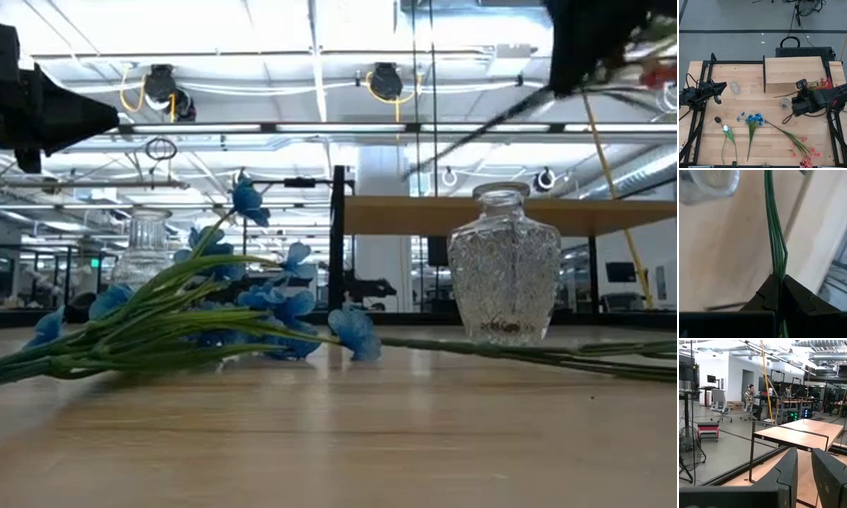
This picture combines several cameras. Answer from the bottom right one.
### how far away is the spot at (837, 355) from the camera in this shot
Answer in feet.
14.9

### Along the optical axis, what's the offset from the spot at (736, 435) to the spot at (724, 358), in feet?
5.6

### Distance, the spot at (837, 355) to the spot at (715, 462), in feet?
15.4

### Would the spot at (761, 451) be farther from the viewpoint than the spot at (837, 426)? Answer yes or no.
Yes

